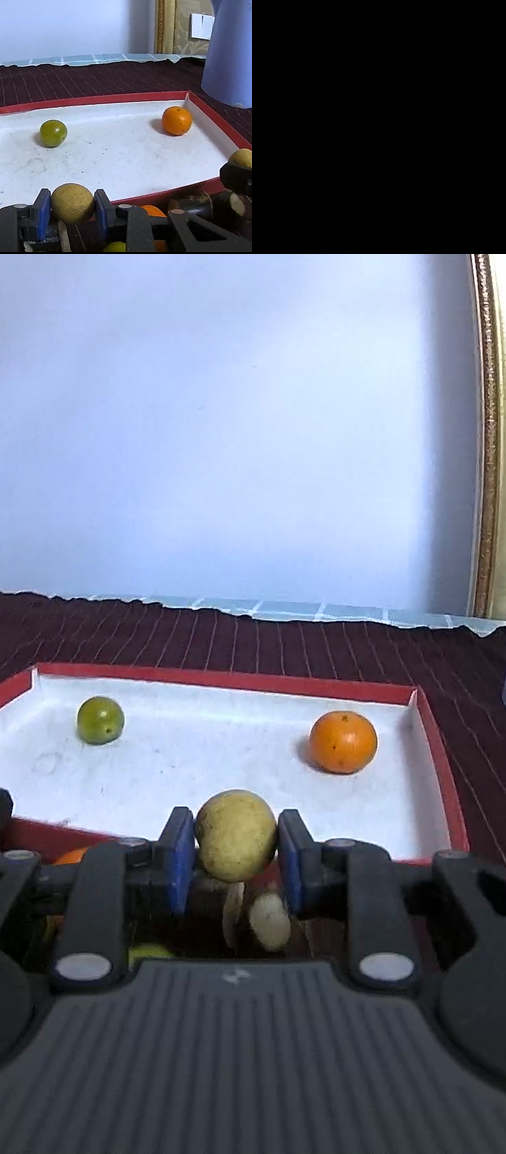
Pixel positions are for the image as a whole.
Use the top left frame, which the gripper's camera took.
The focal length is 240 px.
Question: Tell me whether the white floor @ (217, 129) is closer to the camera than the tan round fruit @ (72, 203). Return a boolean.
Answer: False

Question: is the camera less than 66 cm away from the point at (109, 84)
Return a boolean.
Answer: True

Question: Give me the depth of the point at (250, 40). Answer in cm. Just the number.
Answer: 40.0

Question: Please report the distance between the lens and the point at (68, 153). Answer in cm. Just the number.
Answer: 28.9

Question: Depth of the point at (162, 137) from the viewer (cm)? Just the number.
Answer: 33.4

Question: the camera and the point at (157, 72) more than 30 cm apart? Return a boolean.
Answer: True

